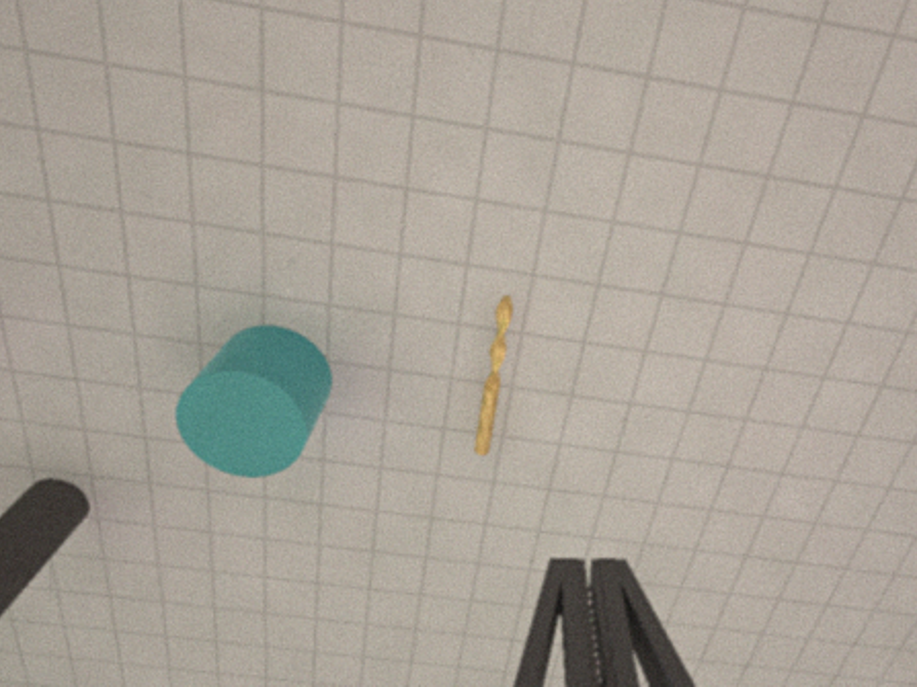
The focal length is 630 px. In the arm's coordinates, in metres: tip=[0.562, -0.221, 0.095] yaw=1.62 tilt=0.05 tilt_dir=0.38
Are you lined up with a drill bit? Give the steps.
Drill bit: pixel (495, 378)
Where the gripper would land: (550, 293)
Offset right in the picture: about -0.017 m
Offset up in the picture: about -0.028 m
Picture right, in the arm's axes = (cos(yaw), sin(yaw)) = (cos(1.62), sin(1.62)) = (-0.049, 0.999)
Picture up, in the arm's axes = (-sin(yaw), cos(yaw)) = (-0.999, -0.049)
Move = offset right * picture right + offset up * picture up = -0.017 * (-0.049, 0.999) + (-0.028) * (-0.999, -0.049) = (0.029, -0.016) m
New position = tip + move = (0.562, -0.221) + (0.029, -0.016) = (0.591, -0.237) m
Distance to move = sqrt(0.029^2 + (-0.016)^2) = 0.033 m
Lined up (within 0.02 m)? 0.033 >= 0.02, so no
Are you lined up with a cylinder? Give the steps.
Cylinder: pixel (255, 402)
Where the gripper would land: (550, 293)
Offset right in the picture: about -0.084 m
Offset up in the picture: about -0.021 m
Picture right, in the arm's axes = (cos(yaw), sin(yaw)) = (cos(1.62), sin(1.62)) = (-0.049, 0.999)
Picture up, in the arm's axes = (-sin(yaw), cos(yaw)) = (-0.999, -0.049)
Move = offset right * picture right + offset up * picture up = -0.084 * (-0.049, 0.999) + (-0.021) * (-0.999, -0.049) = (0.025, -0.083) m
New position = tip + move = (0.562, -0.221) + (0.025, -0.083) = (0.587, -0.304) m
Distance to move = sqrt(0.025^2 + (-0.083)^2) = 0.087 m
Lined up (within 0.02 m)? 0.087 >= 0.02, so no
